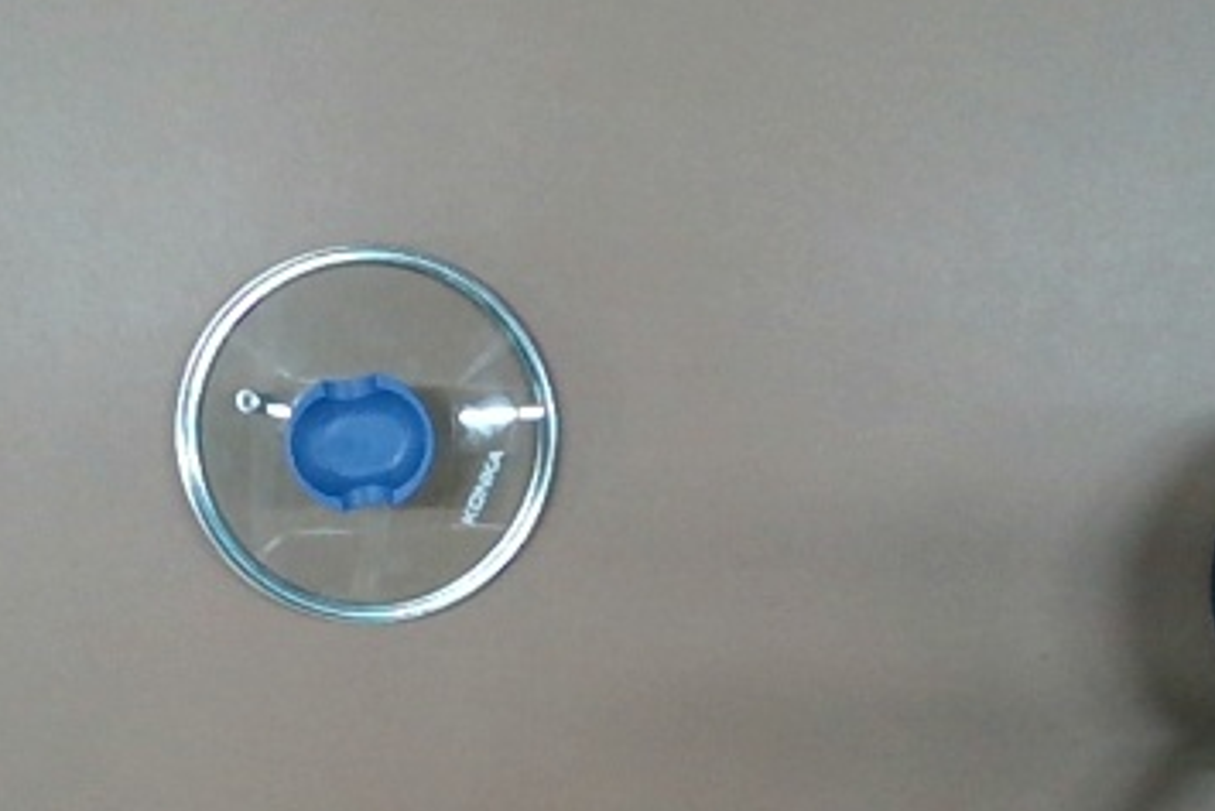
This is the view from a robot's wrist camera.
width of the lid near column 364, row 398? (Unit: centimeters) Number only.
17.4
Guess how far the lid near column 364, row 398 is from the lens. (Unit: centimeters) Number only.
56.0
